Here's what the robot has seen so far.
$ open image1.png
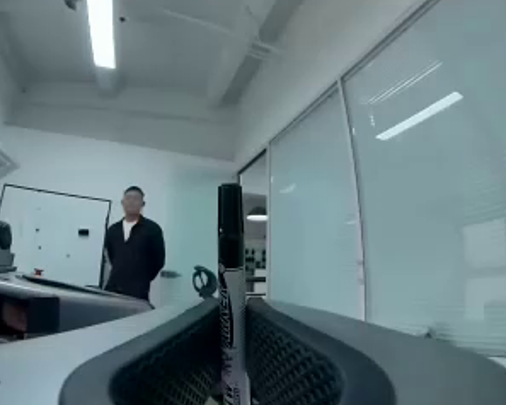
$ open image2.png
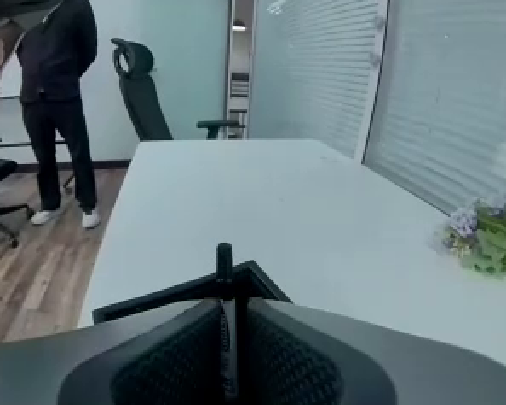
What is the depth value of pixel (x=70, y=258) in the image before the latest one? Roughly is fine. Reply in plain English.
7 ft, roughly.
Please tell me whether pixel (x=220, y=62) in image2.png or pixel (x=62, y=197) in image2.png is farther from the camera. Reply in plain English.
It would be pixel (x=220, y=62) in image2.png.
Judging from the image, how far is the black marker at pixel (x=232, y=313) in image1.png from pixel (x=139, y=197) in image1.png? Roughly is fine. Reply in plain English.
6 ft or so.
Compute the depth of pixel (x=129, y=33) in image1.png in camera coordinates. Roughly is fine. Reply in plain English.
7 ft, roughly.
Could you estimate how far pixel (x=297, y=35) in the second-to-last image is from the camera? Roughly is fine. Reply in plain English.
Estimated at 7 ft.
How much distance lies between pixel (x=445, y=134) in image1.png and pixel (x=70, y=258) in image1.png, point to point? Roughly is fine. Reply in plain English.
Roughly 10 ft.
